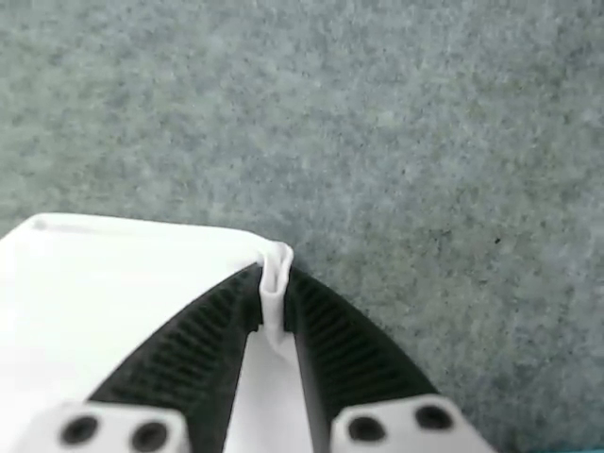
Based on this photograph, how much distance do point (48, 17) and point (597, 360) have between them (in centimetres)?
19.3

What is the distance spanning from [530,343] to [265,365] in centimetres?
8.1

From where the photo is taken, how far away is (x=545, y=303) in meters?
0.132

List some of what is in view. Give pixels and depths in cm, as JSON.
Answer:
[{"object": "white shirt", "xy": [123, 282], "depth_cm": 12.1}]

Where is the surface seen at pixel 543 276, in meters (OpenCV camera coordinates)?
(0.075, 0.017, 0.132)

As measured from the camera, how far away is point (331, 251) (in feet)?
0.417

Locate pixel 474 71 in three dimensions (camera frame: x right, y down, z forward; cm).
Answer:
(5.4, -4.6, 13.0)

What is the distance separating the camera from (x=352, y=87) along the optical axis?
0.128 metres

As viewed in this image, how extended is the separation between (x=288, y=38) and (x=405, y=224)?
6.5 cm

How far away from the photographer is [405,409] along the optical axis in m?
0.077

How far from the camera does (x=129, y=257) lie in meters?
0.121

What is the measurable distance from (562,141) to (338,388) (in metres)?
0.105

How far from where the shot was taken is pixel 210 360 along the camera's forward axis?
88 millimetres

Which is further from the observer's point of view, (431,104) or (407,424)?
(431,104)

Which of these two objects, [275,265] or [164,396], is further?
[275,265]

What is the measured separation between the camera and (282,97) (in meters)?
0.126

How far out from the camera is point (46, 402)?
0.118 metres
